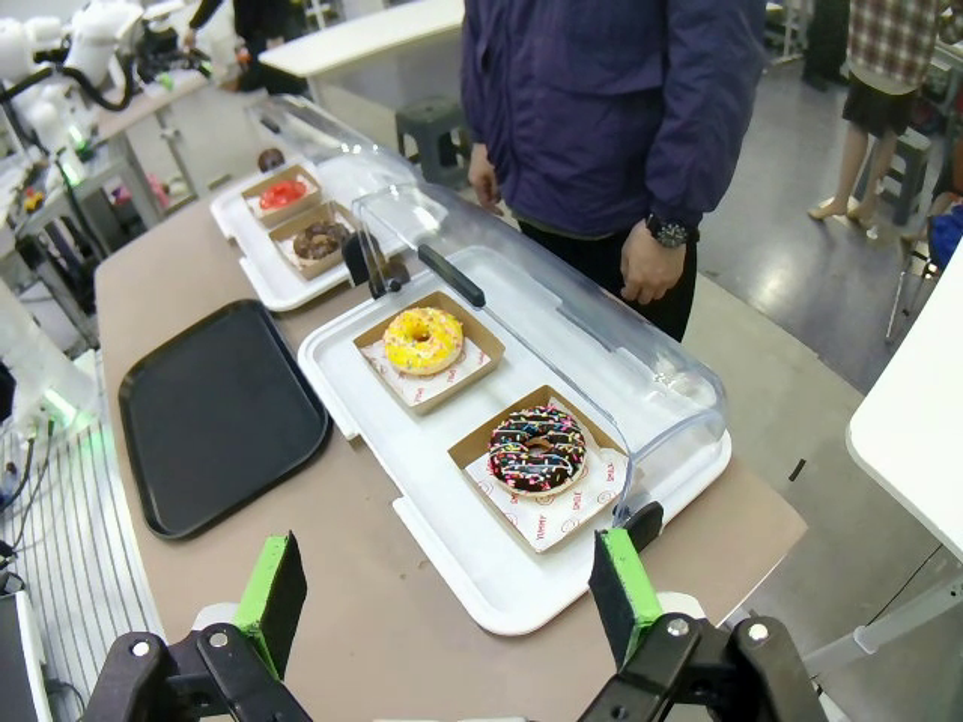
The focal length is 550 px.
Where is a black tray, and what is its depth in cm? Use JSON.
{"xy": [221, 414], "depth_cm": 64.4}
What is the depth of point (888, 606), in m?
1.030
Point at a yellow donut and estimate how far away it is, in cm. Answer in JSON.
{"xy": [423, 339], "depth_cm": 64.2}
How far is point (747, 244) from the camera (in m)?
2.030
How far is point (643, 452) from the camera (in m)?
0.345
